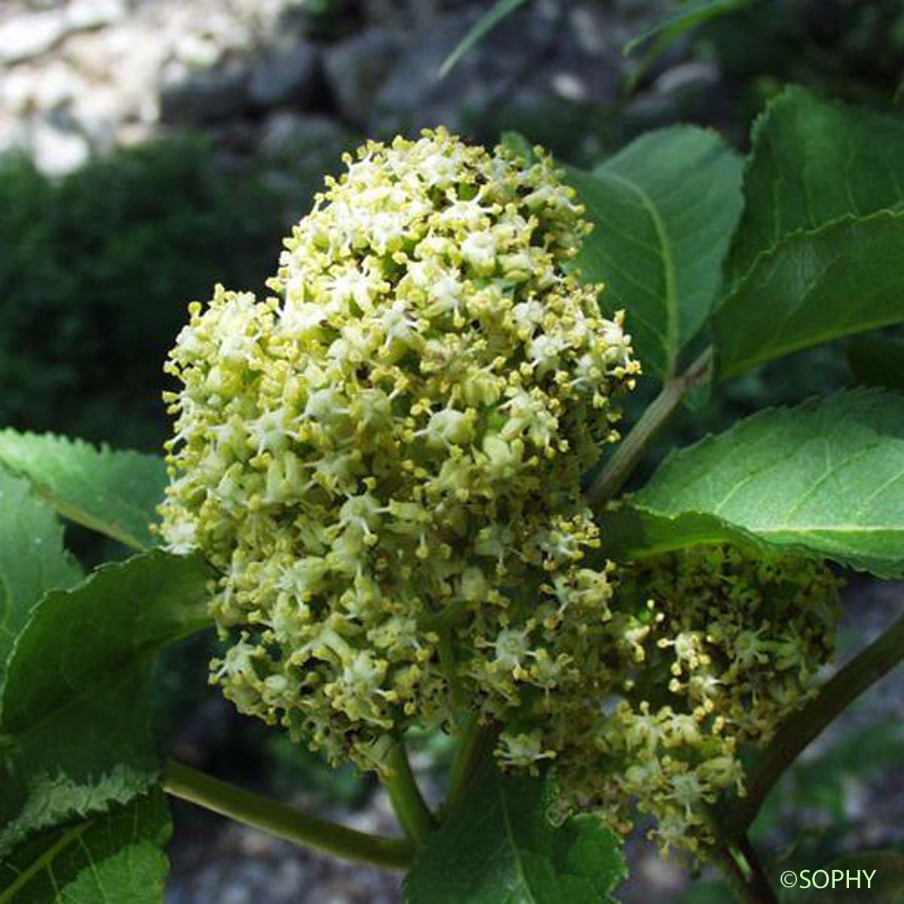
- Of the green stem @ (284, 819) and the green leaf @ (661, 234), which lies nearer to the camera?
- The green stem.
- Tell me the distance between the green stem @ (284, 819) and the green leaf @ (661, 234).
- 7.9 cm.
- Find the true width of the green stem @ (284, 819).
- 0.3 cm.
